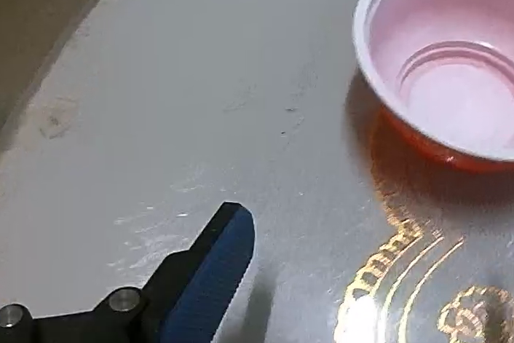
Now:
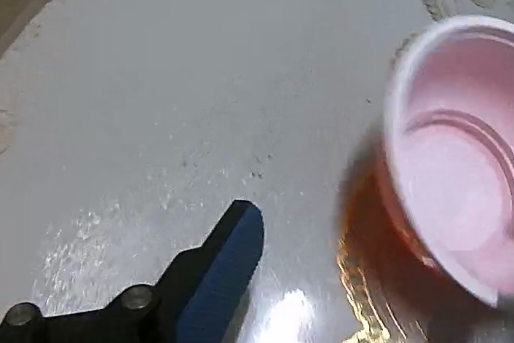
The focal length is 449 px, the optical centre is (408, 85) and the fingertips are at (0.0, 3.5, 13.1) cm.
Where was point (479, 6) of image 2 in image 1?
out of view
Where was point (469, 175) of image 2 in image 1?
[482, 87]
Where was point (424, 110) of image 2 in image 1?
[421, 47]
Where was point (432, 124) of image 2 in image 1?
[433, 58]
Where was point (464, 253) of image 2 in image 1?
[485, 152]
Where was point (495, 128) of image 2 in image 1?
[499, 50]
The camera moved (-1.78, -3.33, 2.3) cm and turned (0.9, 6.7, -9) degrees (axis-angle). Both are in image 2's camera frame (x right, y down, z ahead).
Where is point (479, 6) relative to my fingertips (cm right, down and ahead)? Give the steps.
Same point in image 1: out of view, so can't triangulate
Estimated depth ≈ 30.3 cm
Right of the camera = (x - centre x) · depth / focal length = (479 - 408) · 30.3 / 449 = 4.8 cm
Down from the camera = (y - centre y) · depth / focal length = (6 - 85) · 30.3 / 449 = -5.3 cm
From the fingertips = (right, down, depth) - fingertips = (4.8, -5.3, 30.3) - (0.0, 3.5, 13.1) = (4.8, -8.8, 17.2) cm
Between the fingers? no
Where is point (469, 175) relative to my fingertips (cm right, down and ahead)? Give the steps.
Same point in image 1: (482, 87)
Lens distortion: small
With the camera's turn undone = (482, 87) rotated by (-0.9, -6.7, 9) degrees = (427, 101)
Parallax in y = 101 - 175 = -74 px
Pixels from centre = 101 - 85 = 16 px
Depth = (focal length · move down - pixels from centre · move ahead) / parallax = (449 · (-3.33) - 16 · 2.3) / (-74) = (-1495.17 - 36.8) / (-74) = -1531.97 / (-74) = 20.7 cm
Right of the camera = (x - centre x) · depth / focal length = (469 - 408) · 20.7 / 449 = 2.8 cm
Down from the camera = (y - centre y) · depth / focal length = (175 - 85) · 20.7 / 449 = 4.1 cm
From the fingertips = (right, down, depth) - fingertips = (2.8, 4.1, 20.7) - (0.0, 3.5, 13.1) = (2.8, 0.6, 7.6) cm
Between the fingers? no
